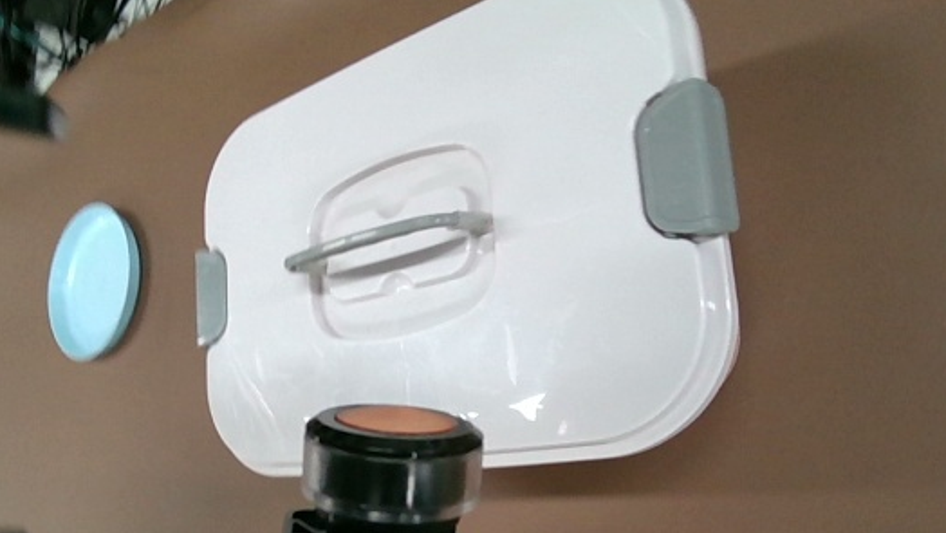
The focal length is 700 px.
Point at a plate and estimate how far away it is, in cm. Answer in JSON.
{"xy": [94, 271], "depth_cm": 82.1}
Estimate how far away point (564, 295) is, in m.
0.315
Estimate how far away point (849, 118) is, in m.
0.390
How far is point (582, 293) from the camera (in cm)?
30.9
